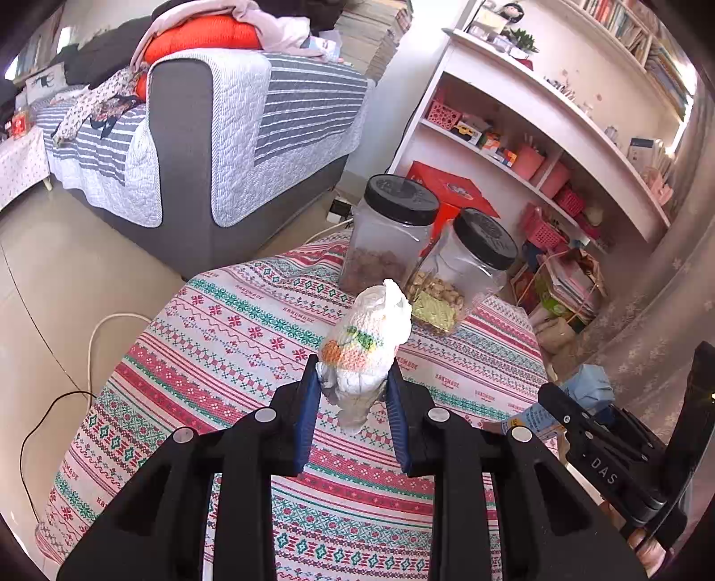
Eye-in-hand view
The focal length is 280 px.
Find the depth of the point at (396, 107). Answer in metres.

0.866

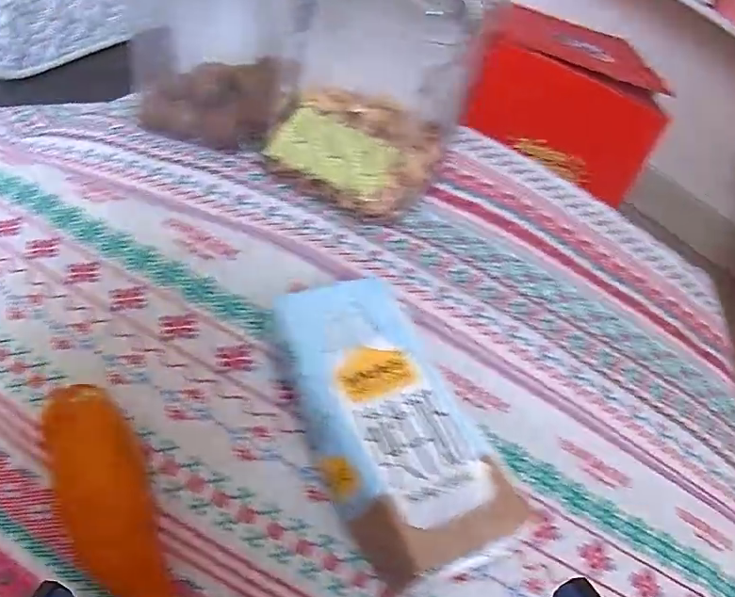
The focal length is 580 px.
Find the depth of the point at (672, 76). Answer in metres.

0.915

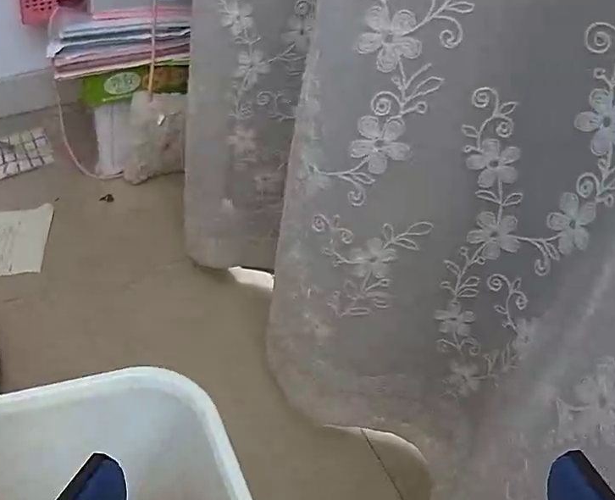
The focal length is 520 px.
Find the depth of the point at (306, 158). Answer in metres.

0.363

